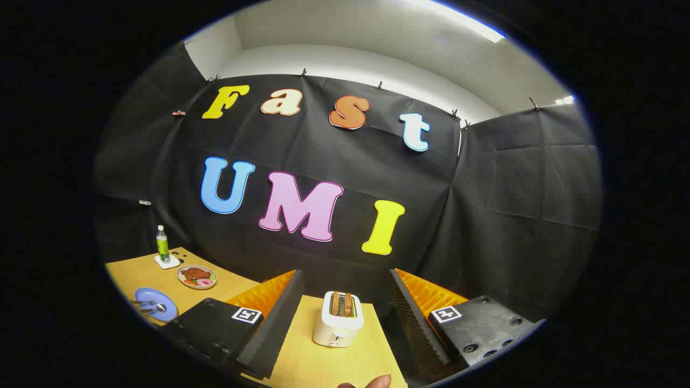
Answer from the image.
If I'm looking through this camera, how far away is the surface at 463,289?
0.664 m
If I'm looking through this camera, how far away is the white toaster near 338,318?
0.384 m
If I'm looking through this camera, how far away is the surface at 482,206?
0.714 m
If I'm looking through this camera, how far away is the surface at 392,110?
0.862 m
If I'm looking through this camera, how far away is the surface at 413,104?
0.883 m
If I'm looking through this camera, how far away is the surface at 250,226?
0.785 m
